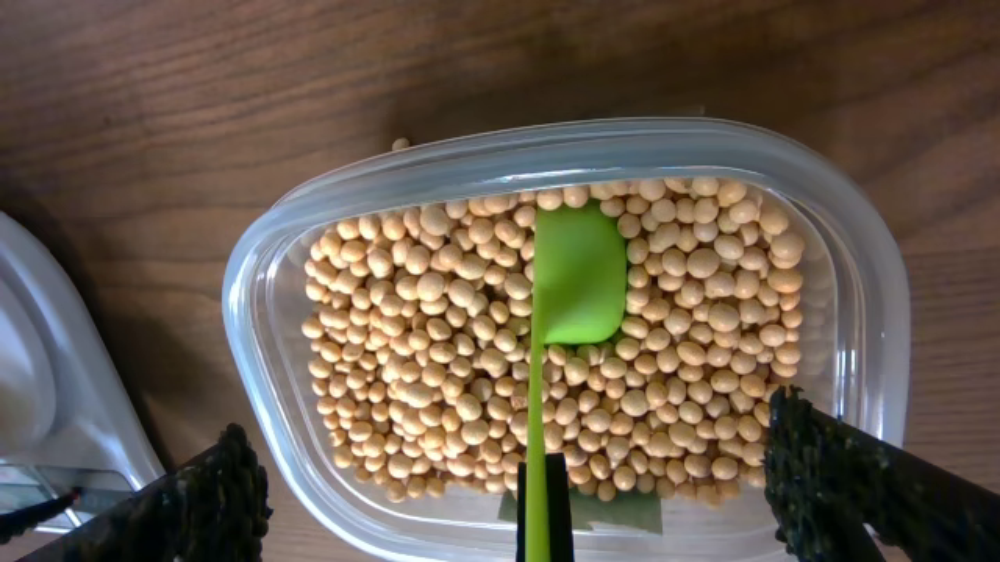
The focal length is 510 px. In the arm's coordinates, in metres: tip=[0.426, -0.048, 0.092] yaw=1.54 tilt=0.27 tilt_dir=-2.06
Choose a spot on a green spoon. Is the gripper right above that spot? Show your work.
Green spoon: at (578, 295)
Going straight down, the gripper lands at: (540, 348)
Offset right in the picture: about 0.009 m
Offset up in the picture: about 0.017 m
Picture right, in the arm's axes = (cos(yaw), sin(yaw)) = (cos(1.54), sin(1.54)) = (0.031, 1.000)
Picture up, in the arm's axes = (-sin(yaw), cos(yaw)) = (-1.000, 0.031)
Move = offset right * picture right + offset up * picture up = 0.009 * (0.031, 1.000) + 0.017 * (-1.000, 0.031) = (-0.017, 0.010) m
Goal = tip + move = (0.426, -0.048) + (-0.017, 0.010) = (0.409, -0.038) m
Length of the move = sqrt((-0.017)^2 + 0.010^2) = 0.01972 m
Lined up (within 0.02 m)? 0.01972 < 0.02, so yes
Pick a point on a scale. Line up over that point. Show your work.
Scale: at (74, 444)
Going straight down, the gripper lands at: (540, 348)
Offset right in the picture: about -0.252 m
Offset up in the picture: about -0.103 m
Picture right, in the arm's axes = (cos(yaw), sin(yaw)) = (cos(1.54), sin(1.54)) = (0.031, 1.000)
Picture up, in the arm's axes = (-sin(yaw), cos(yaw)) = (-1.000, 0.031)
Move = offset right * picture right + offset up * picture up = -0.252 * (0.031, 1.000) + (-0.103) * (-1.000, 0.031) = (0.095, -0.255) m
Goal = tip + move = (0.426, -0.048) + (0.095, -0.255) = (0.521, -0.303) m
Length of the move = sqrt(0.095^2 + (-0.255)^2) = 0.272 m
Lined up already (within 0.02 m)? 0.272 >= 0.02, so no
